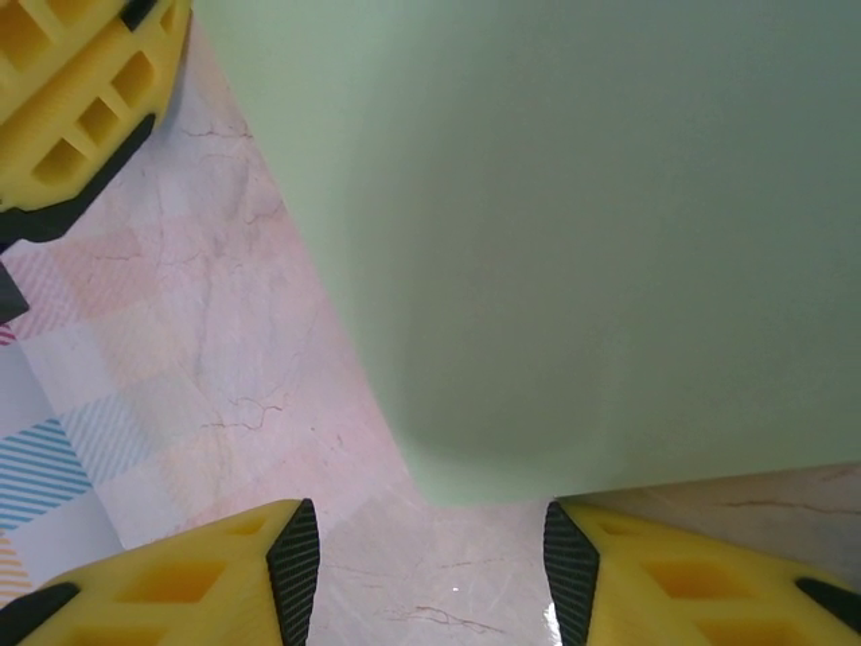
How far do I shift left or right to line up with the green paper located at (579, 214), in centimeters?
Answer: 1.9 to the right
